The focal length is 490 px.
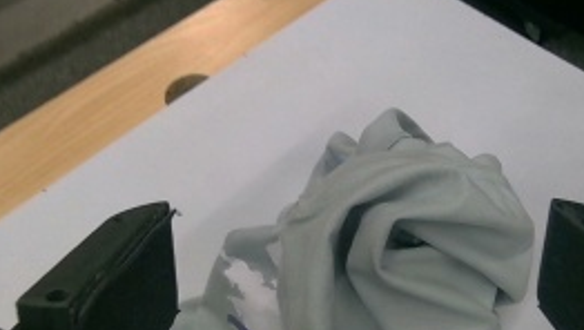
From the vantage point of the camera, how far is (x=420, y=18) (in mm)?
459

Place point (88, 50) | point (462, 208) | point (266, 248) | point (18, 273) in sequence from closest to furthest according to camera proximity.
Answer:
point (462, 208) → point (266, 248) → point (18, 273) → point (88, 50)

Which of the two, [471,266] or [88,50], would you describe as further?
[88,50]

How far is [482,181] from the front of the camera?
0.213 m

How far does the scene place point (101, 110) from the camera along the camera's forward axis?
435 millimetres

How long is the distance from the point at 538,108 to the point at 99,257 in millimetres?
401

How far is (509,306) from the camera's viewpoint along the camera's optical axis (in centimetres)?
30.1

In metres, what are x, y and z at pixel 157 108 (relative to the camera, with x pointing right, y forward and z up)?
(-0.118, 0.434, 0.049)

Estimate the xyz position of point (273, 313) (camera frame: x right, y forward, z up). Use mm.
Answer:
(-10, 266, -83)

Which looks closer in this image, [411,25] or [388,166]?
[388,166]

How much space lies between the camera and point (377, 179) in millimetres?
203

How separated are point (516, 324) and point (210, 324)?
19.4cm

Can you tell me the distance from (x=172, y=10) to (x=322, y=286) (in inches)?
53.19

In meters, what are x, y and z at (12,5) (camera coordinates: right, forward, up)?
(-0.795, 1.433, 0.452)

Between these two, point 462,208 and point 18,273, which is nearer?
point 462,208

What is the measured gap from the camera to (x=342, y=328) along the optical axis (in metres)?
0.221

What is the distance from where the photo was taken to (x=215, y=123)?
395 millimetres

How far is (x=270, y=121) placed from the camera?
395mm

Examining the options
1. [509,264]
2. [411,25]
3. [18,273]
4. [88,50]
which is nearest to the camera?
[509,264]

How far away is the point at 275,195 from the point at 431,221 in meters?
0.167

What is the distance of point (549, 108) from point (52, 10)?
141.0 centimetres

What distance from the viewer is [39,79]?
1271mm

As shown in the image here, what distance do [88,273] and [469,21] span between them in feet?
1.504
